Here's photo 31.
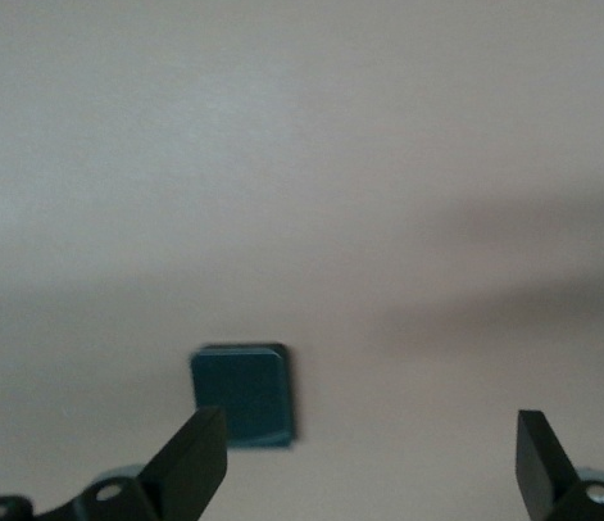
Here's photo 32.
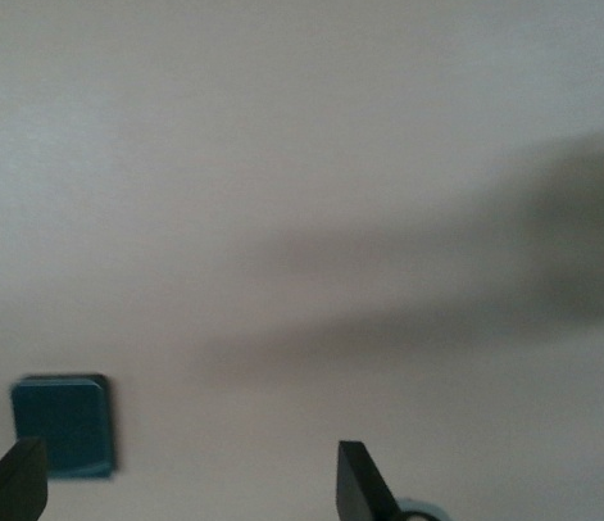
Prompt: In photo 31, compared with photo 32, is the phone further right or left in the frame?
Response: right

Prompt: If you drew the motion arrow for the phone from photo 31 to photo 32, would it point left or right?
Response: left

